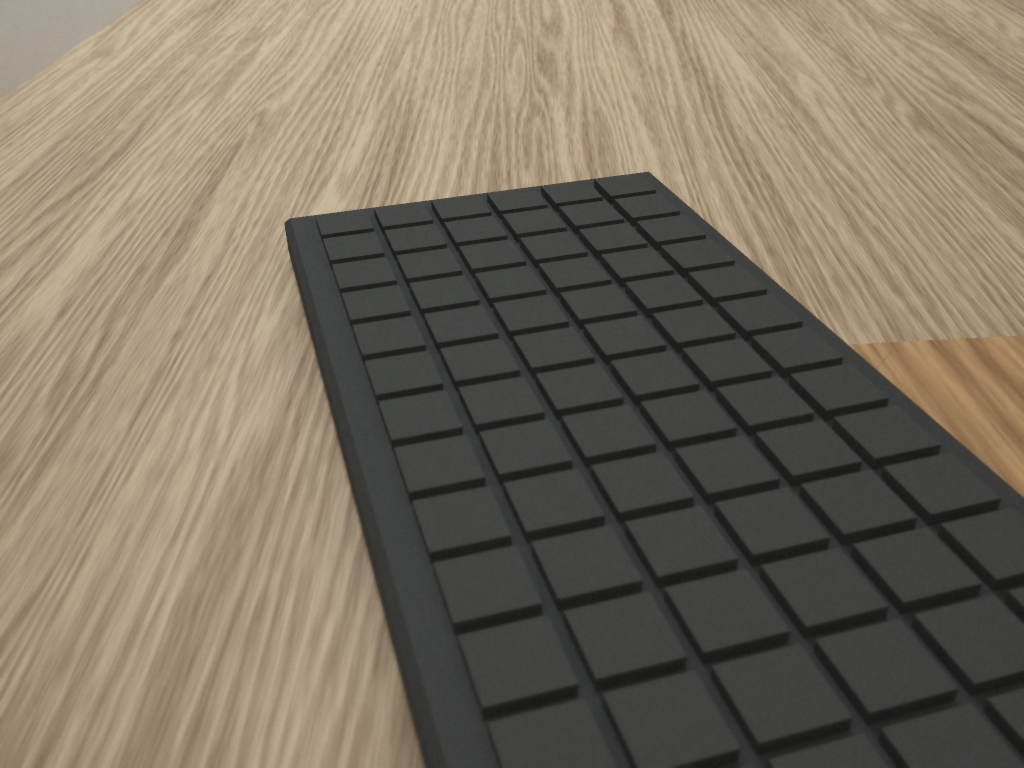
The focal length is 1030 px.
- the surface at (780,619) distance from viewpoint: 17.6 cm.
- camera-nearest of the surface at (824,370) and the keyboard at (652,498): The keyboard at (652,498).
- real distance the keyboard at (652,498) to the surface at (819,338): 7.9 cm.
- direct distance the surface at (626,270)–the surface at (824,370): 6.9 cm.
